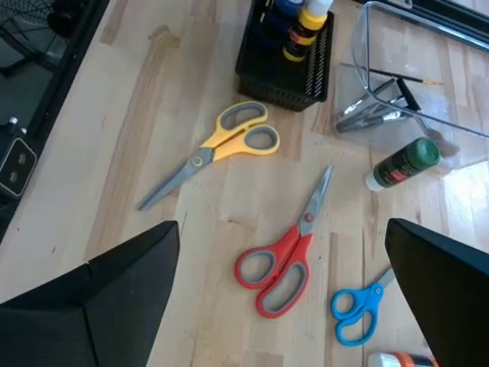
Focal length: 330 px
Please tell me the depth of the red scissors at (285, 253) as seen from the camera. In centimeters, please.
35.5 centimeters

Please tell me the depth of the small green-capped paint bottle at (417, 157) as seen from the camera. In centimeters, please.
34.2 centimeters

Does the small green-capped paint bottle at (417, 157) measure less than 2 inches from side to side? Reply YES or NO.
YES

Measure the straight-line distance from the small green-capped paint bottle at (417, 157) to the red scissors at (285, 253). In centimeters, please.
17.0 centimeters

